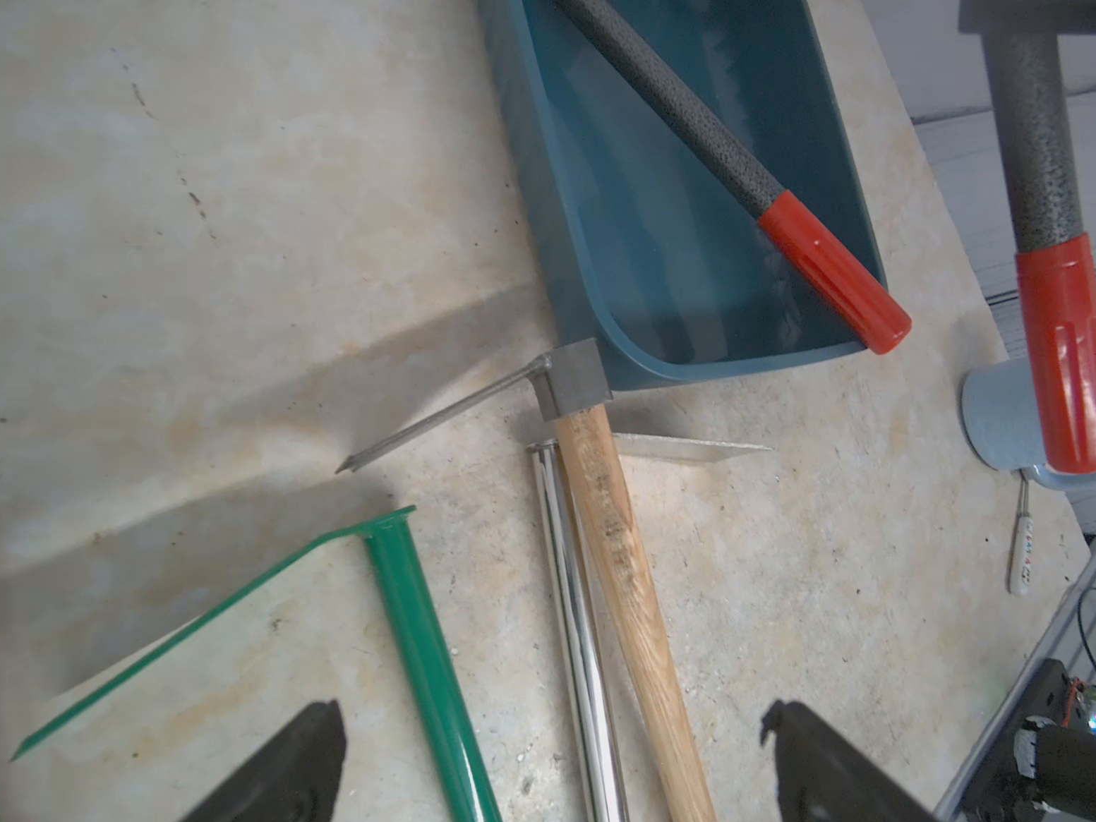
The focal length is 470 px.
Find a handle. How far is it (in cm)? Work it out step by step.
Location: (815, 251)
Edges: (772, 203), (899, 343)
Size in pixels = √((899 − 772)² + (343 − 203)²) = 189 px
Real size ≈ 10.7 cm
Distance from the camera = focal length × real size / size in pixels = 470 × 10.7 / 189 = 26.6 cm
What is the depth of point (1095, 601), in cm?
52.2
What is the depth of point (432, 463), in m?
0.252
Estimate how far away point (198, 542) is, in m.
0.205
